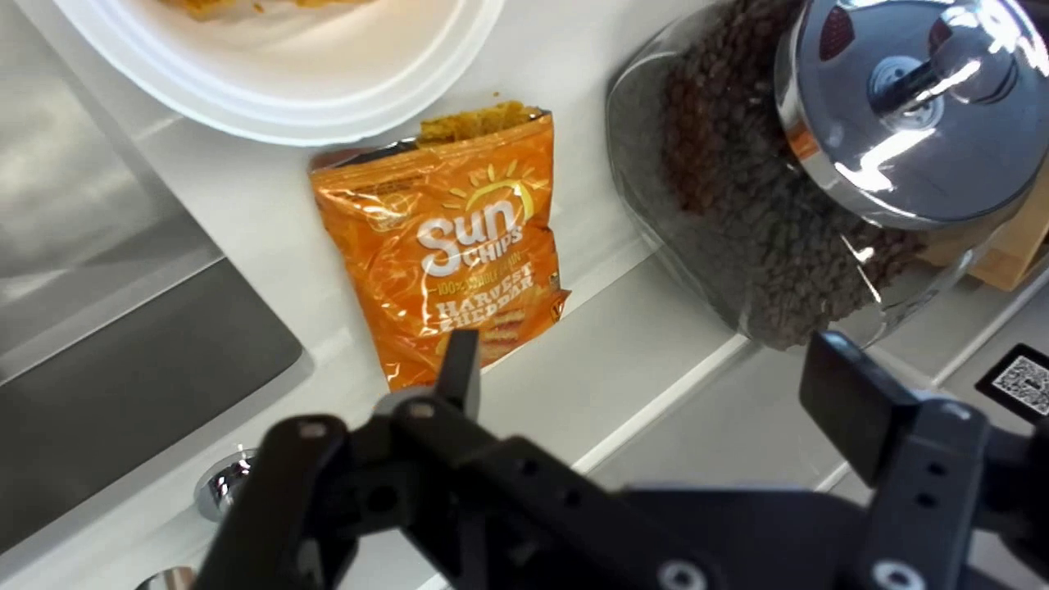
Width across the packet @ <431, 201>, please. In centimeters, please. Approx. 11.0 cm
Need depth of the white bowl from the camera. In centimeters, please. Approx. 22.7 cm
How far into the scene is the packet @ <431, 201>, counting from the camera? In centimeters, please. Approx. 29.4 cm
